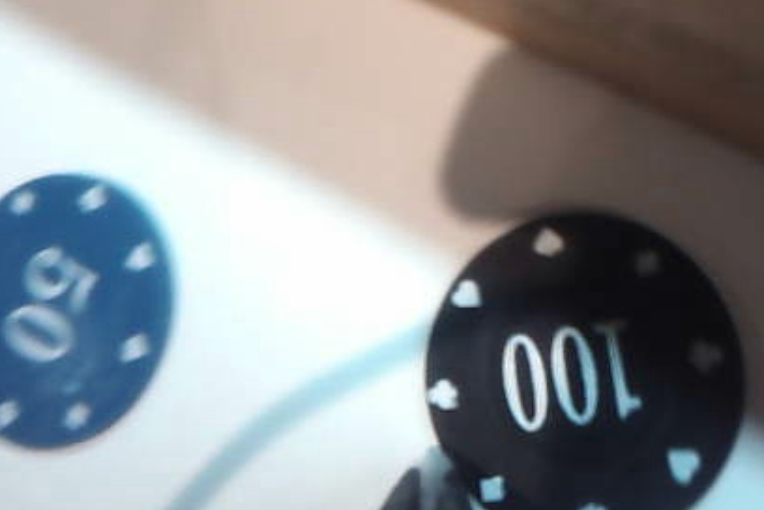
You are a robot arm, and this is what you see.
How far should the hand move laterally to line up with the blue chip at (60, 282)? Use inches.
2.3 inches left.
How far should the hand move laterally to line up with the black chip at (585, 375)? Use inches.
0.7 inches right.
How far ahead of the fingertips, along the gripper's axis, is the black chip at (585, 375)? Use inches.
0.4 inches.
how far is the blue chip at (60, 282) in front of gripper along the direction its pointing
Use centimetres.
3.2 centimetres.
